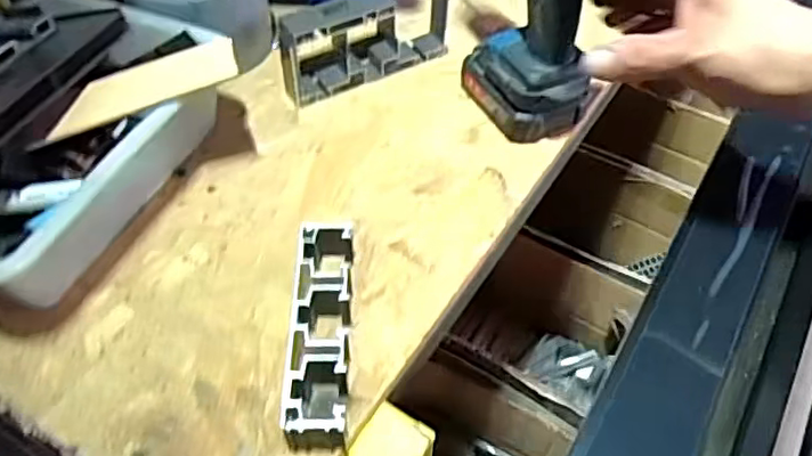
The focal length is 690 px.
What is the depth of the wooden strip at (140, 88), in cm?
45.4
